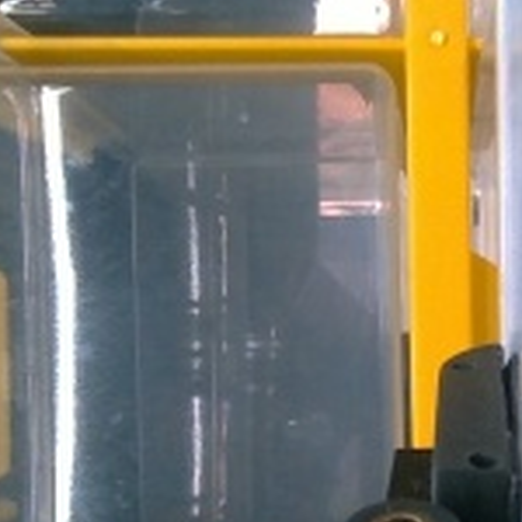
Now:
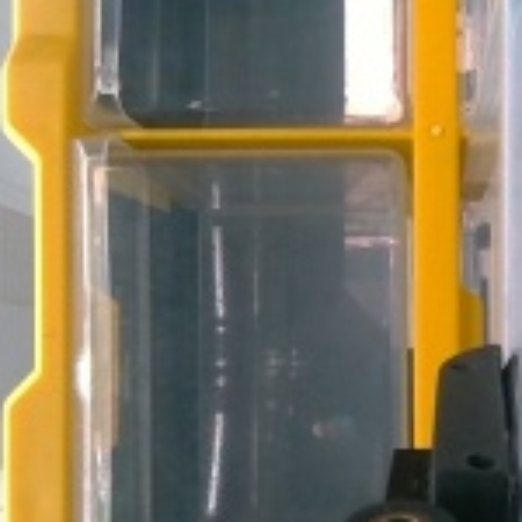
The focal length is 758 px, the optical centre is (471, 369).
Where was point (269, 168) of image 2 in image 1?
[210, 91]
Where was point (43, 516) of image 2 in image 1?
out of view
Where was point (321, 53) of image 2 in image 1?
out of view
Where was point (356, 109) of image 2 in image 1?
[327, 10]
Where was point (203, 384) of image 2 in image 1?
[126, 386]
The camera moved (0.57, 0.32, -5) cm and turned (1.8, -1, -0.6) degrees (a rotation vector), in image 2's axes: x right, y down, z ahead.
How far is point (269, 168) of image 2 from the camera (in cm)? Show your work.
Same point in image 1: (210, 91)
Lens distortion: small
Without the rotation = (210, 91) rotated by (-1.8, 1, 0.6) degrees = (230, 117)
Shift in y = 117 - 168 = -51 px
Pixels from centre = 117 - 369 = -252 px
Depth = (focal length * move down - pixels from centre * move ahead) / shift = (758 * 0.32 - (-252) * (-5)) / (-51) = (242.56 - 1260) / (-51) = -1017.44 / (-51) = 19.9 cm
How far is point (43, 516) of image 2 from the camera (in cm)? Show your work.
Same point in image 1: out of view, so can't triangulate
Estimated depth: about 17.8 cm
